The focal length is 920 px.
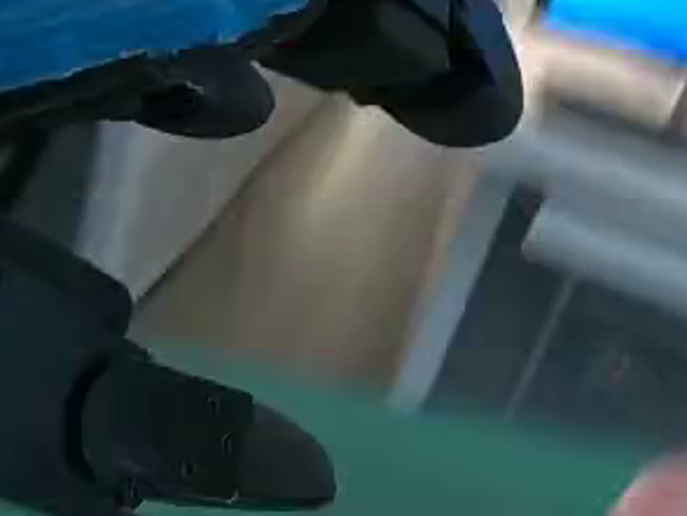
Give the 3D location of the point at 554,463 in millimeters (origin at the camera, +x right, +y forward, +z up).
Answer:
(125, 541, -122)

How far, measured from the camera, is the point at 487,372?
1266 mm

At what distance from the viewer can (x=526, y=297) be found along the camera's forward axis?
47.60 inches

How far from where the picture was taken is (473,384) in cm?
127.6

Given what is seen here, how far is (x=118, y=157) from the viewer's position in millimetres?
1375

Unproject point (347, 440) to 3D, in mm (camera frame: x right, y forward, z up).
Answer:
(2, 495, -99)

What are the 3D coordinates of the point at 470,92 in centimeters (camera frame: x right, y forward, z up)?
(1.9, 14.1, 2.5)

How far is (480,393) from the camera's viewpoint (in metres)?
1.282

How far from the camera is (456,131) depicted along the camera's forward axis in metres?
0.153

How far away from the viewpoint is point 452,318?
1236mm

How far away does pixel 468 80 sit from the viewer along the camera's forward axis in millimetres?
138

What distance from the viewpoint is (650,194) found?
1092mm
